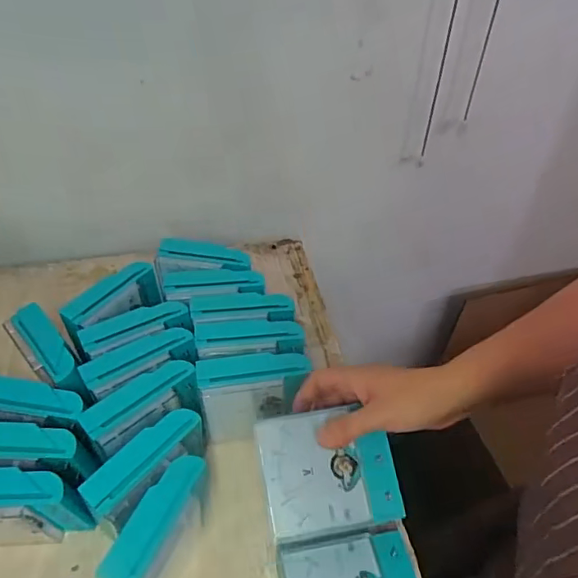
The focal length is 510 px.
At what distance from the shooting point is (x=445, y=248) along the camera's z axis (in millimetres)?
1010

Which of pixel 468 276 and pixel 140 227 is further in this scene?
pixel 468 276

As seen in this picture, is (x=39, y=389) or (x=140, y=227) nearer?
(x=39, y=389)

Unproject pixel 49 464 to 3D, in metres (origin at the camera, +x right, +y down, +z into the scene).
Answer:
(-0.205, 0.151, 0.426)

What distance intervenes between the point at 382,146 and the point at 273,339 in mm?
411

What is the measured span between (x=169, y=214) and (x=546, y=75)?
1.998 feet

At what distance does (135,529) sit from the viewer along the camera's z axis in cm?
38.1

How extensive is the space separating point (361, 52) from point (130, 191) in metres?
0.355

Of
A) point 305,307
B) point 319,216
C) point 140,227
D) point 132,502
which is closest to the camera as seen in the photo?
point 132,502

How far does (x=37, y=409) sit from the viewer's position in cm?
45.6

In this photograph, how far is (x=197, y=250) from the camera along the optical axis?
623 millimetres

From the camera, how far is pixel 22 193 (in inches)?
27.61

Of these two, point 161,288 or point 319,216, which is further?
point 319,216

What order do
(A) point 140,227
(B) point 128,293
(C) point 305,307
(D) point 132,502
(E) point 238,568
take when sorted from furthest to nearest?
(A) point 140,227 → (C) point 305,307 → (B) point 128,293 → (E) point 238,568 → (D) point 132,502

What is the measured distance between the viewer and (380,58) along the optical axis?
27.58 inches

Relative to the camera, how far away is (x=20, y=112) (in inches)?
23.67

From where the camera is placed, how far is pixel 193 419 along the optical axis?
45.7cm

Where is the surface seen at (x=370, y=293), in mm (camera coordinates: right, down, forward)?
(162, 10, 1036)

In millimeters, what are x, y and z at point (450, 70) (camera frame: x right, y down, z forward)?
(225, -302, 749)

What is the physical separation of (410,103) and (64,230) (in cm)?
53.6

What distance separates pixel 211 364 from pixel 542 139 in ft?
2.368

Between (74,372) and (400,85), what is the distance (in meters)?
0.567

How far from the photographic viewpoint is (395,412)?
15.99 inches
